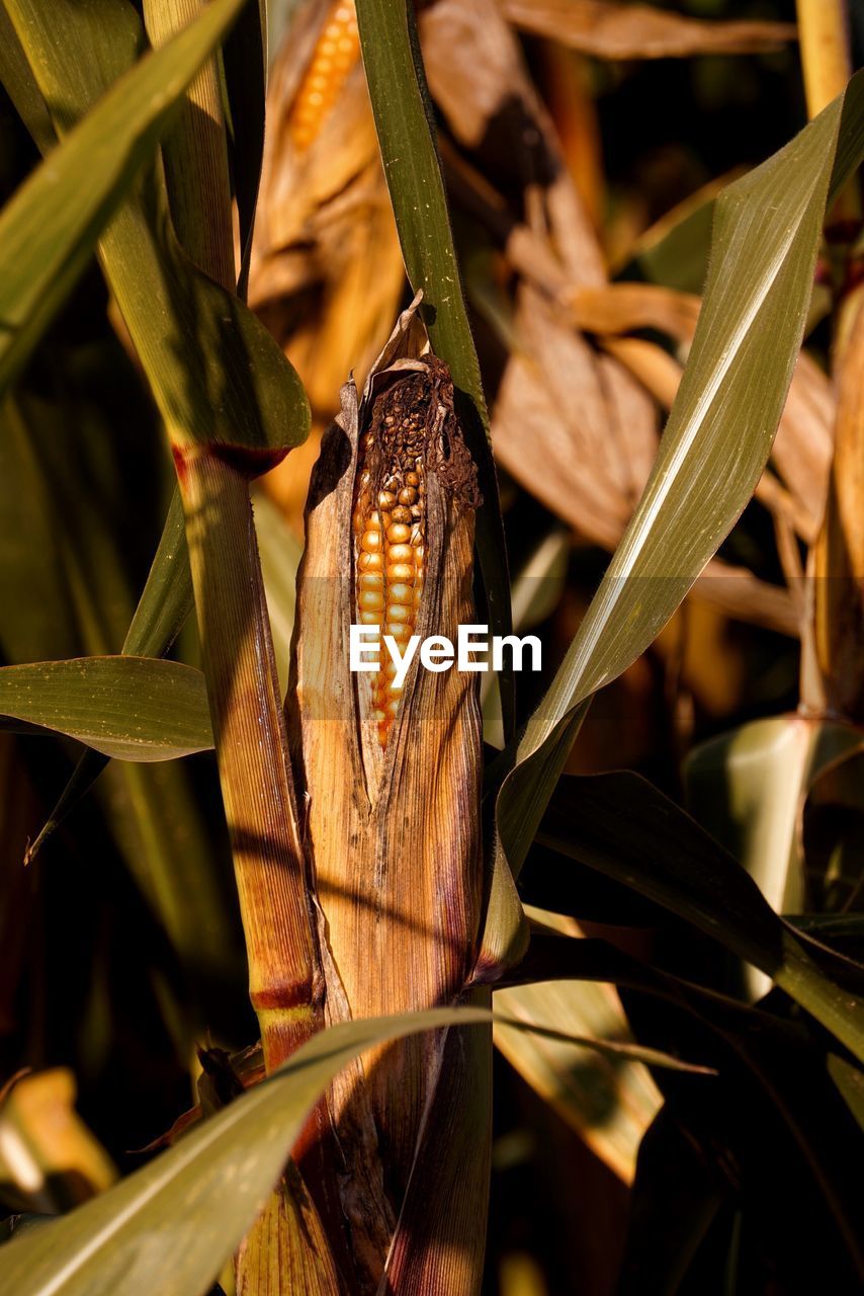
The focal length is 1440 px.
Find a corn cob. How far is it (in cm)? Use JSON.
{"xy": [393, 528], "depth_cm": 43.3}
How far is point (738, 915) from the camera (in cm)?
49.7
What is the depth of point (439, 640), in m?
0.429
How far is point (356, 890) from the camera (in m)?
0.421
